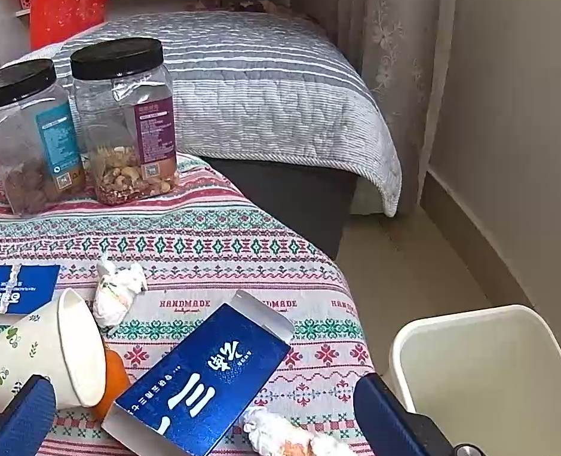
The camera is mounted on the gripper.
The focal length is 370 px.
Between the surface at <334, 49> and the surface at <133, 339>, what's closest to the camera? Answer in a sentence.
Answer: Between the surface at <334, 49> and the surface at <133, 339>, the one more in the foreground is the surface at <133, 339>.
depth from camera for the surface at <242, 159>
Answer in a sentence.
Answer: The range from the camera to the surface at <242, 159> is 48.4cm.
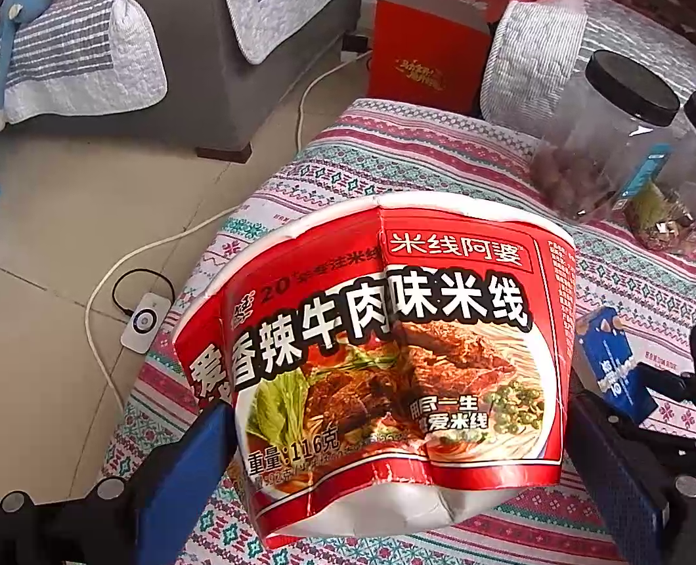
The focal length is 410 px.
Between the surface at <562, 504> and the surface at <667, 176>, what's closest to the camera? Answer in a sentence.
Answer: Between the surface at <562, 504> and the surface at <667, 176>, the one more in the foreground is the surface at <562, 504>.
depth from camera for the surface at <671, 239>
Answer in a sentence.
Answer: The range from the camera to the surface at <671, 239> is 33.1cm.
